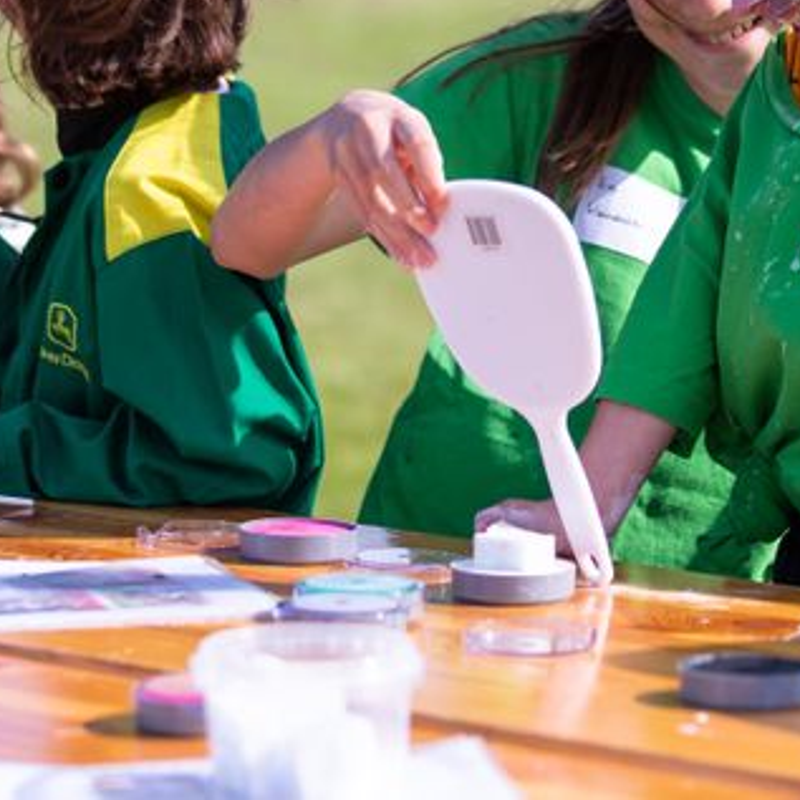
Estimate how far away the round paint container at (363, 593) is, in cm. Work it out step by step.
Endpoints: (291, 593), (424, 598)
Real span ≈ 12.9 cm
Span in pixels = √((424 − 291)² + (598 − 593)²) = 133 px
Focal length ≈ 6080 px
Distance = focal length × real span / span in pixels = 6080 × 12.9 / 133 = 589.7 cm
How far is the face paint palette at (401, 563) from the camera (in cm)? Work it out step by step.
Endpoints: (356, 556), (450, 570)
Real span ≈ 10.0 cm
Span in pixels = √((450 − 356)² + (570 − 556)²) = 95 px
Distance = focal length × real span / span in pixels = 6080 × 10.0 / 95 = 640.0 cm
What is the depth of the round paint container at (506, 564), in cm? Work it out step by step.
Endpoints: (450, 567), (576, 568)
Real span ≈ 12.7 cm
Span in pixels = √((576 − 450)² + (568 − 567)²) = 126 px
Distance = focal length × real span / span in pixels = 6080 × 12.7 / 126 = 612.8 cm
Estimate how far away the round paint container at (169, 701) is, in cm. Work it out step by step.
Endpoints: (132, 708), (205, 708)
Real span ≈ 6.1 cm
Span in pixels = 205 − 132 = 73 px
Distance = focal length × real span / span in pixels = 6080 × 6.1 / 73 = 508.1 cm
